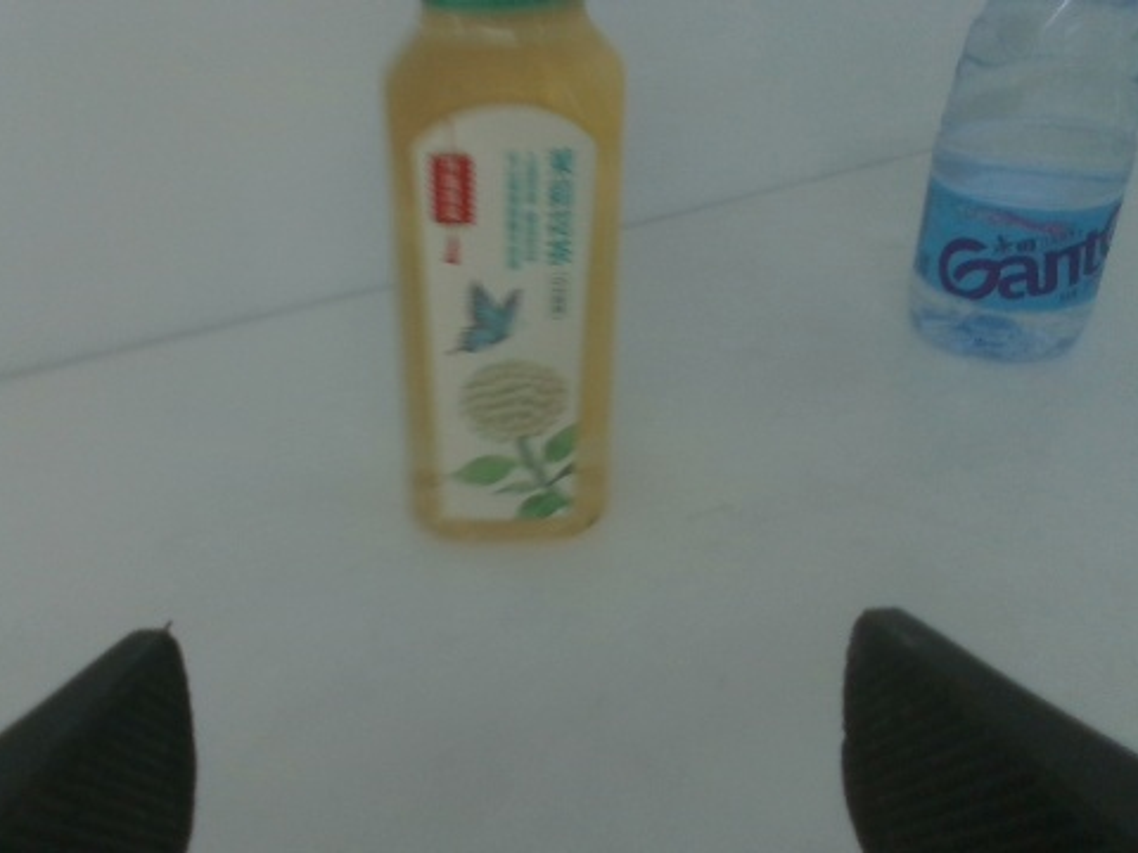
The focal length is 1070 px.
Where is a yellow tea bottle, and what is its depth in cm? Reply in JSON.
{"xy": [506, 79], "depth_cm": 24.9}
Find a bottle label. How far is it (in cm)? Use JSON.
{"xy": [506, 157], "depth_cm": 25.3}
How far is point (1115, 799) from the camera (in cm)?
7.7
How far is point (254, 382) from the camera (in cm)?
41.5
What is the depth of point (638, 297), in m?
0.467
